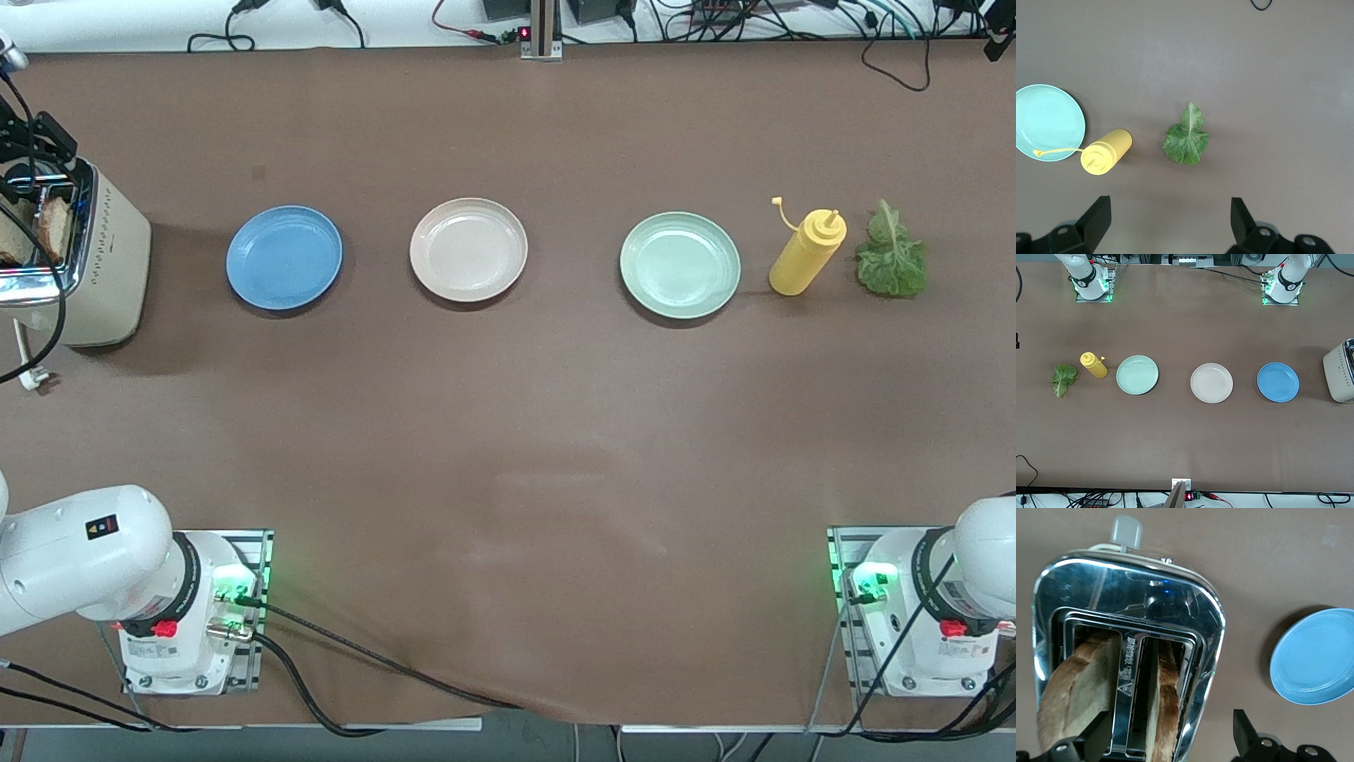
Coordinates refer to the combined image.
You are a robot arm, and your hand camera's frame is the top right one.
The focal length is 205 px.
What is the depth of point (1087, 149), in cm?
39.5
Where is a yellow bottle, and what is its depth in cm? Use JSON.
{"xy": [1106, 152], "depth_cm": 39.8}
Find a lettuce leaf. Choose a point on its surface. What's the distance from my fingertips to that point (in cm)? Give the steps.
Where the fingertips would meet: at (1172, 202), depth ≈ 16.4 cm
Lettuce leaf: at (1187, 138), depth ≈ 54.4 cm
Ahead = object depth - fingertip depth = 54.4 - 16.4 = 38.0 cm
Right of the fingertips ≈ 1.4 cm
Down from the fingertips ≈ -3.0 cm
Straight-line distance = sqrt(ahead^2 + right^2 + down^2) = sqrt(38.0^2 + 1.4^2 + (-3.0)^2) = 38.1 cm
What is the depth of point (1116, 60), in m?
0.518
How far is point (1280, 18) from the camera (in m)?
0.512
